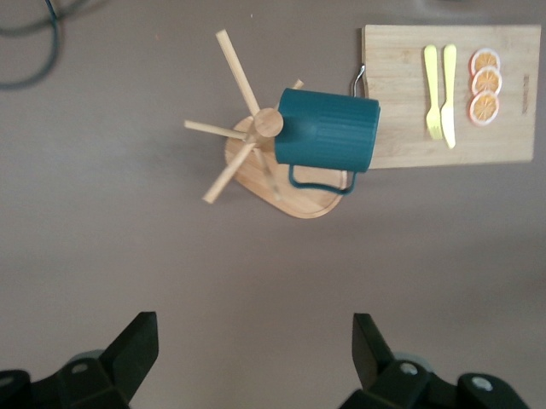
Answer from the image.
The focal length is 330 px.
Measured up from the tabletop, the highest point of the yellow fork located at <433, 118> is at 0.022m.
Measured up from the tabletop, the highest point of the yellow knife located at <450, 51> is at 0.023m.
